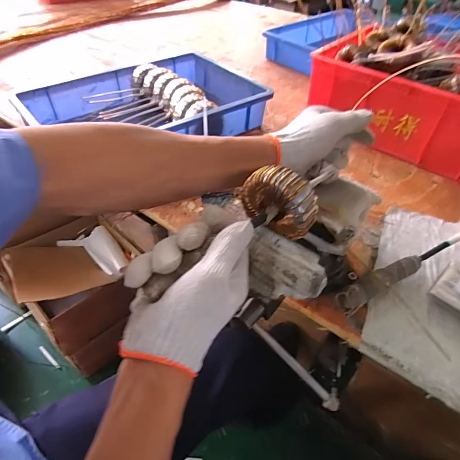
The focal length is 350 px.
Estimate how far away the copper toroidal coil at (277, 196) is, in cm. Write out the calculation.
Edges: (245, 180), (315, 221)
Real span: about 8.2 cm
Span in the image = sqrt((315 - 245)^2 + (221 - 180)^2) = 81 px
Distance = focal length * real span / span in the image = 350 * 8.2 / 81 = 35.4 cm
